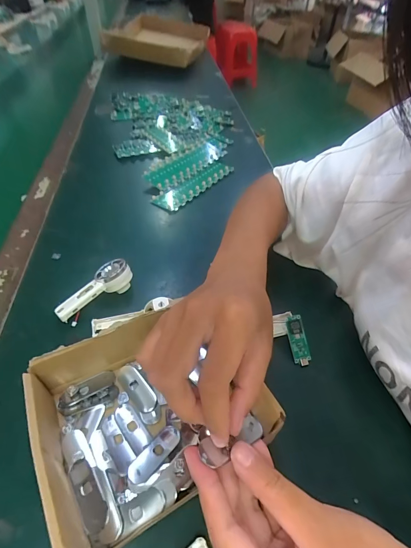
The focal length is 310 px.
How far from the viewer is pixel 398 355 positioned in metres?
0.26

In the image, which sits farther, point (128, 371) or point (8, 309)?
point (8, 309)

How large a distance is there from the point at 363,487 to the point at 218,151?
58.0cm

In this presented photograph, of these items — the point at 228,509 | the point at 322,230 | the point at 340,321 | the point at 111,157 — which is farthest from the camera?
the point at 111,157

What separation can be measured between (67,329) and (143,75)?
96.3 cm

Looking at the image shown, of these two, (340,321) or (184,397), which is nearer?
(184,397)

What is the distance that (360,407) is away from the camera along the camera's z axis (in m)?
0.33

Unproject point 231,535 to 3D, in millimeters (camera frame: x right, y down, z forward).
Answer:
(13, 129, 152)

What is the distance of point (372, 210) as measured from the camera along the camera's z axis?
0.28 m

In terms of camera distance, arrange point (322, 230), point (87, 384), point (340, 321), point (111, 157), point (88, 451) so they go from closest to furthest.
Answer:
point (88, 451)
point (87, 384)
point (322, 230)
point (340, 321)
point (111, 157)

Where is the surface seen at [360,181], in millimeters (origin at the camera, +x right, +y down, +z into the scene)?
(139, -83, 277)

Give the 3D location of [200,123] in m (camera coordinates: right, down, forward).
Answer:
(-0.012, -0.354, 0.725)

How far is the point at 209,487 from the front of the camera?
16.7 centimetres

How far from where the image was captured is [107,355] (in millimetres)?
291

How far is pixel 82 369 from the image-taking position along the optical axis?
0.29 m

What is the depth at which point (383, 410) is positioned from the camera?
1.042 ft

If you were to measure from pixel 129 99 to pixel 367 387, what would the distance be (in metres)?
0.80

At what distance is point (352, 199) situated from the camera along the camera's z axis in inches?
11.30

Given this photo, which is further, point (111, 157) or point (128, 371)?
point (111, 157)

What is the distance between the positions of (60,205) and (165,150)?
236 millimetres

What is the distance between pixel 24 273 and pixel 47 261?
3.1 centimetres

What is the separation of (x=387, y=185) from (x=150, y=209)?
0.34 m

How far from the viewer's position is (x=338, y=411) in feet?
1.08
